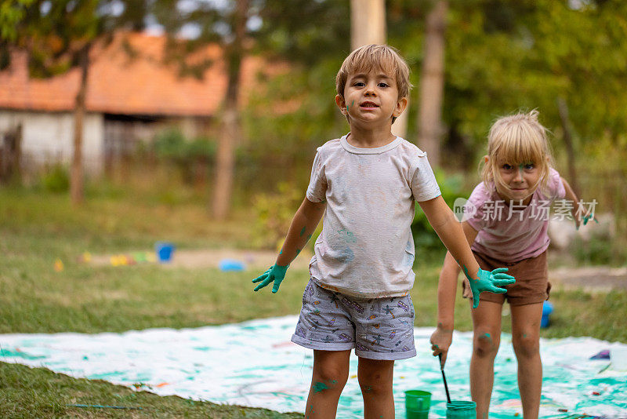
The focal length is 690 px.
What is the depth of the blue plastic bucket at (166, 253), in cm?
813.3
